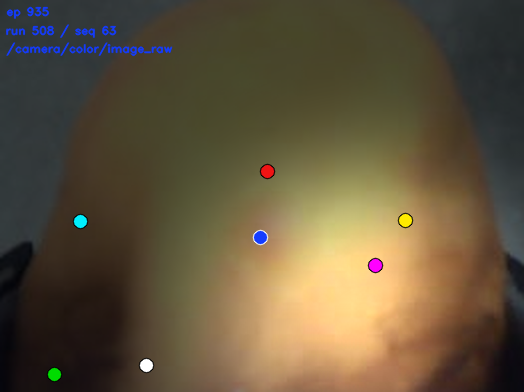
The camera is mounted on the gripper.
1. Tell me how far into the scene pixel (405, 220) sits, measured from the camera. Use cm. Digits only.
10.3
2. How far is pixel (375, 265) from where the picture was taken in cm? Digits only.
10.1
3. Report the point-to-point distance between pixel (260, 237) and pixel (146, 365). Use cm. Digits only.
1.9
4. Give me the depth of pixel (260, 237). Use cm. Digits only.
9.9
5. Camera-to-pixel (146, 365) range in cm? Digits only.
10.2
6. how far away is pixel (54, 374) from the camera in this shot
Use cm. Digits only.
11.3
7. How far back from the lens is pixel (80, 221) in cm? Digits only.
11.0
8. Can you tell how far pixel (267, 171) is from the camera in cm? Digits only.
10.1
